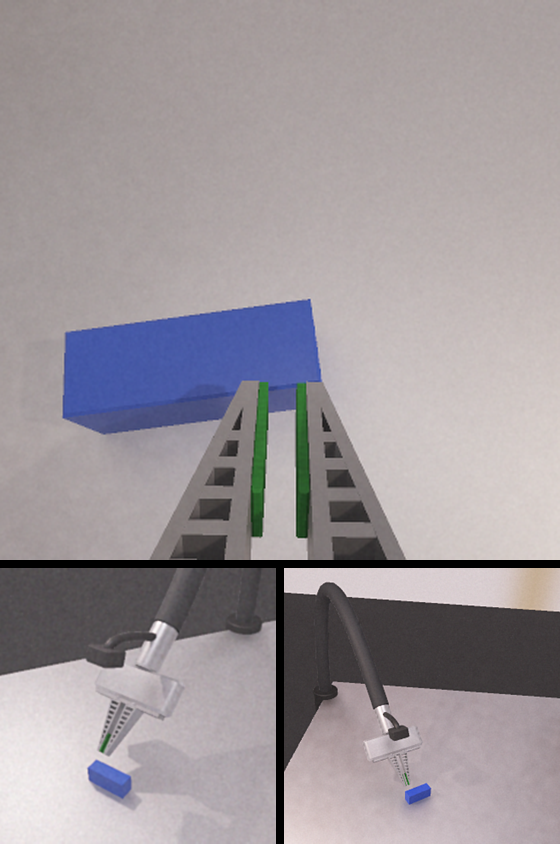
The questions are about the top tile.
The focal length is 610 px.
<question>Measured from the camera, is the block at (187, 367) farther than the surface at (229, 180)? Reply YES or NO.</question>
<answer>NO.</answer>
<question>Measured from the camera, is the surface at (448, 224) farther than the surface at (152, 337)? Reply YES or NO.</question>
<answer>YES.</answer>
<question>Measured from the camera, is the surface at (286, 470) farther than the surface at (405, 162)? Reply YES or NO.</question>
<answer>NO.</answer>
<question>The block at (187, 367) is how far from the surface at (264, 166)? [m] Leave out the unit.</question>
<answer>0.084</answer>
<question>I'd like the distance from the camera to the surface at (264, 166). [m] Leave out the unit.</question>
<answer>0.208</answer>
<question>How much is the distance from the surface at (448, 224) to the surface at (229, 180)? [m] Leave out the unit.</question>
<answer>0.074</answer>
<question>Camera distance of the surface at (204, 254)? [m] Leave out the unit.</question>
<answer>0.198</answer>
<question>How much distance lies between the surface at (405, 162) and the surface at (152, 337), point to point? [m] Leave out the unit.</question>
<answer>0.104</answer>
